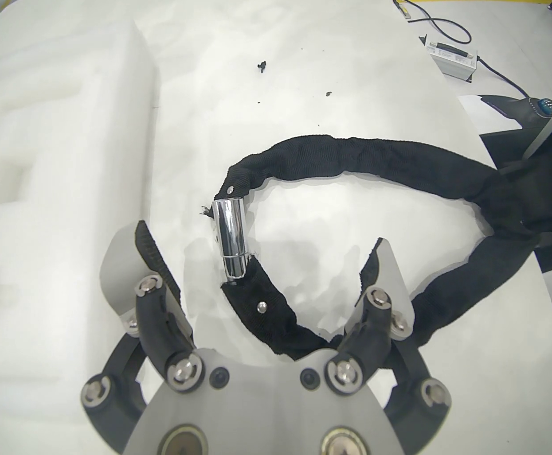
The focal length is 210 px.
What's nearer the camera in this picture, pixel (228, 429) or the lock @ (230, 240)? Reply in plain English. When pixel (228, 429) and the lock @ (230, 240) are compared by distance to the camera, the closer is pixel (228, 429).
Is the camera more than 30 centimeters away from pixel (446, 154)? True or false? False
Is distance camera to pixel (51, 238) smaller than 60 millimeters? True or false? False
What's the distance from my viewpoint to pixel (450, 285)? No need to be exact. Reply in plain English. Measured from the camera, pixel (450, 285) is 15 centimeters away.
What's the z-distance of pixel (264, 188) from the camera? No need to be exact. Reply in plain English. The depth of pixel (264, 188) is 18 centimeters.
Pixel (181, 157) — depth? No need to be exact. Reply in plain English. Seen from the camera, pixel (181, 157) lies at a depth of 18 centimeters.
